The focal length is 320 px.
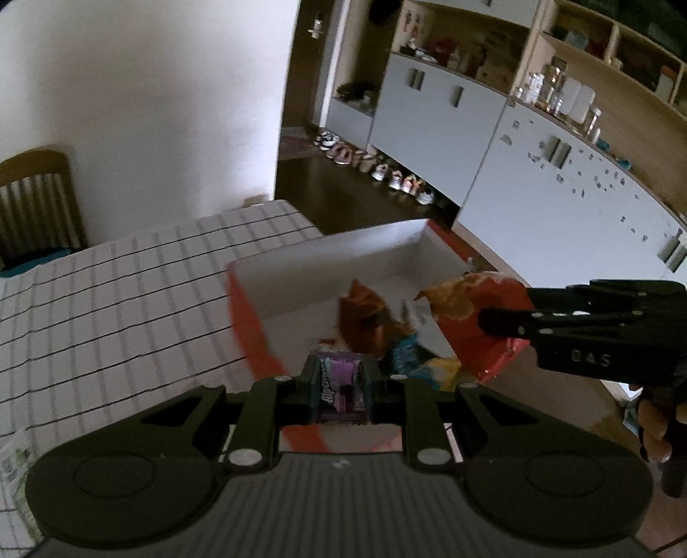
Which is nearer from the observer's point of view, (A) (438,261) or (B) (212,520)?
(B) (212,520)

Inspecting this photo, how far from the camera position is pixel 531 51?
1142mm

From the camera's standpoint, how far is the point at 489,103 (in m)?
1.478

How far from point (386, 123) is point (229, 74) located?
1591 mm

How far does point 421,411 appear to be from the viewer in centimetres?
7.9

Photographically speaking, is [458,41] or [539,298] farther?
[458,41]

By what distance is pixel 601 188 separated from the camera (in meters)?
1.135

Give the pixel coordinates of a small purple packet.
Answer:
(341,388)

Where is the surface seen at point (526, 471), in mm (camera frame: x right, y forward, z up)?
(38, 49, -37)

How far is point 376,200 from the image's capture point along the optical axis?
2150 millimetres

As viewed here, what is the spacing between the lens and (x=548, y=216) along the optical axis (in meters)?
1.439

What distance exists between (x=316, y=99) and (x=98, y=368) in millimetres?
2978

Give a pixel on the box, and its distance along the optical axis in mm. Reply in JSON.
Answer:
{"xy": [326, 253], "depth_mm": 368}

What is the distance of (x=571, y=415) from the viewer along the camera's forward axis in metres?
1.184

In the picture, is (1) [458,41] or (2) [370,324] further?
(1) [458,41]

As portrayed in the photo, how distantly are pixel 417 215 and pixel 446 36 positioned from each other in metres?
1.441

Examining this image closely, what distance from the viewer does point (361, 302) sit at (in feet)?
1.133

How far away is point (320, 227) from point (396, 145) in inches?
37.35

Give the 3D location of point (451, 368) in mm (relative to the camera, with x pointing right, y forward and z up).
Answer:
(126, 338, -92)
